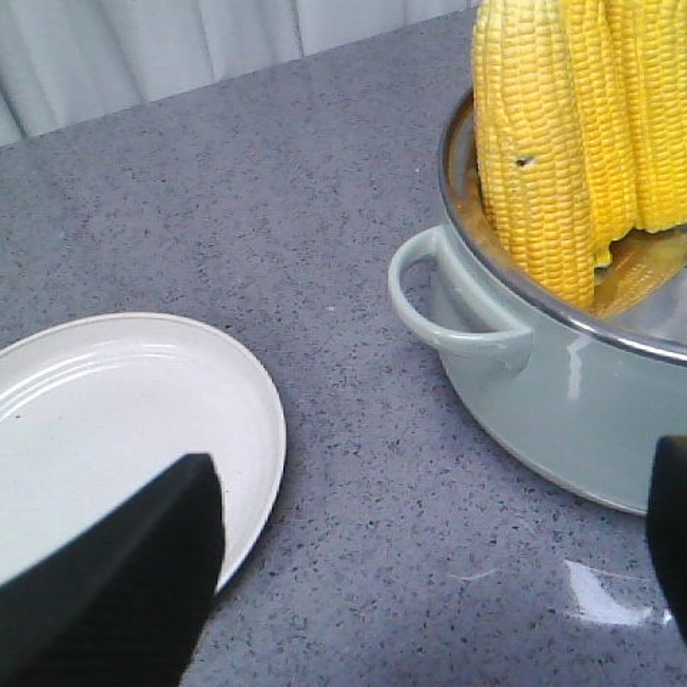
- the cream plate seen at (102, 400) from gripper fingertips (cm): 33.1
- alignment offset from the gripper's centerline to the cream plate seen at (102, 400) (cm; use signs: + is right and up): [-17.8, -12.0]
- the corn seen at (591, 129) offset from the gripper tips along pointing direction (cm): 24.9
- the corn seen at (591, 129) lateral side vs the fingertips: right
